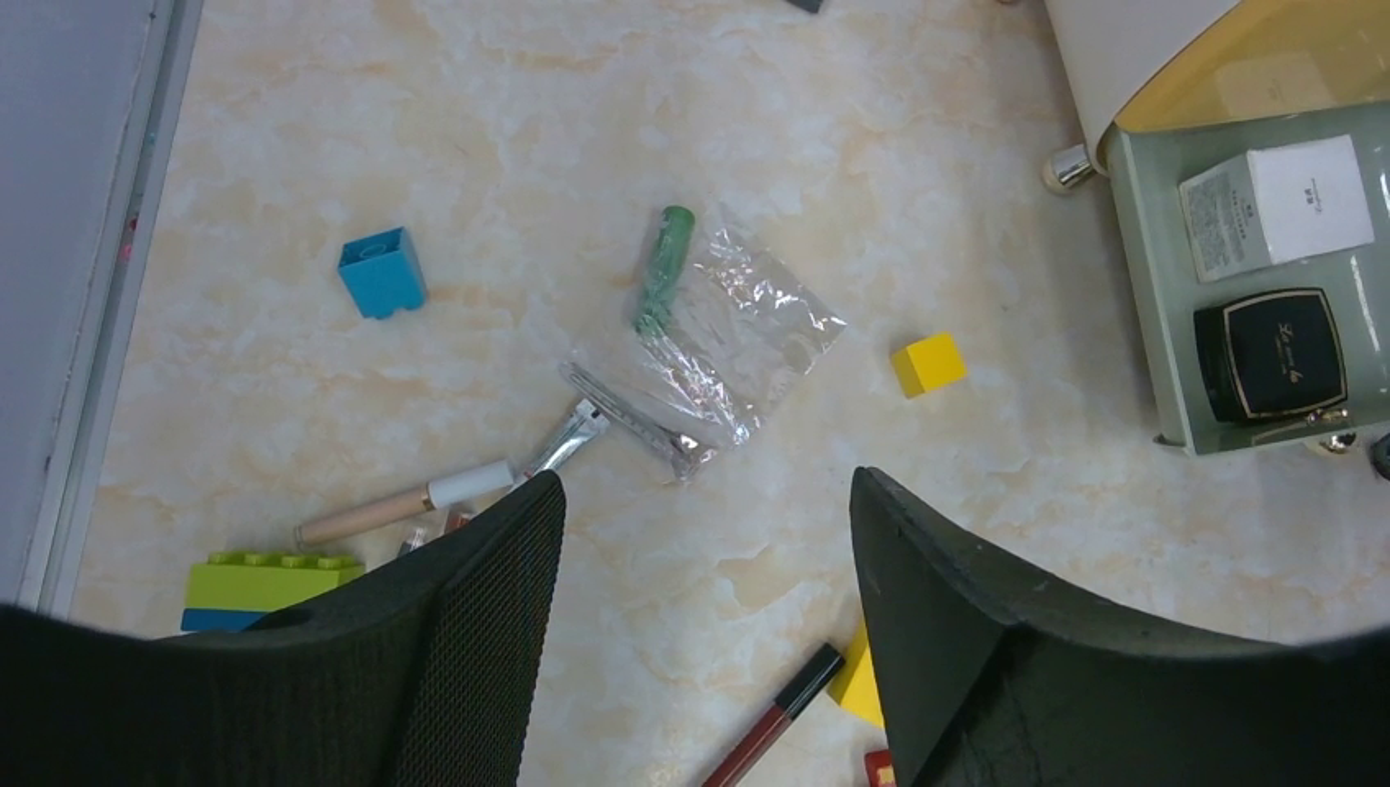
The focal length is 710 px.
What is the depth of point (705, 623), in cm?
35.1
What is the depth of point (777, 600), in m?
0.356
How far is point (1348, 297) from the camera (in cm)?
40.5
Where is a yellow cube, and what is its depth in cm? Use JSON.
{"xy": [928, 364], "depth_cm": 35.7}
